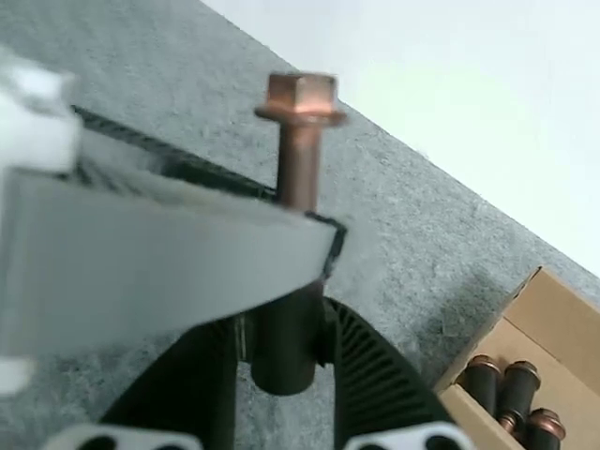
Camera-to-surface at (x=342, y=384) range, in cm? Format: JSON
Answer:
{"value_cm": 9.2}
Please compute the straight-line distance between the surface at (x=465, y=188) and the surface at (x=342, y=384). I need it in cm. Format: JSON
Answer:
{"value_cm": 39.8}
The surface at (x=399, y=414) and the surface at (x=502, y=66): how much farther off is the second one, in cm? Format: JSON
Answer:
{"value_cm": 32.0}
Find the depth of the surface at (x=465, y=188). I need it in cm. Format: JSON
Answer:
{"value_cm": 45.1}
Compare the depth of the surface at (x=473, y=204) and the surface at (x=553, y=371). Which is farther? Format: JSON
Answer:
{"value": "surface at (x=473, y=204)"}
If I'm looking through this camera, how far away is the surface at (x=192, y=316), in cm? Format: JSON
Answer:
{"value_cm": 6.5}
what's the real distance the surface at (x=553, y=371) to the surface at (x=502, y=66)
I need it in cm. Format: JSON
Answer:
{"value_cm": 27.5}
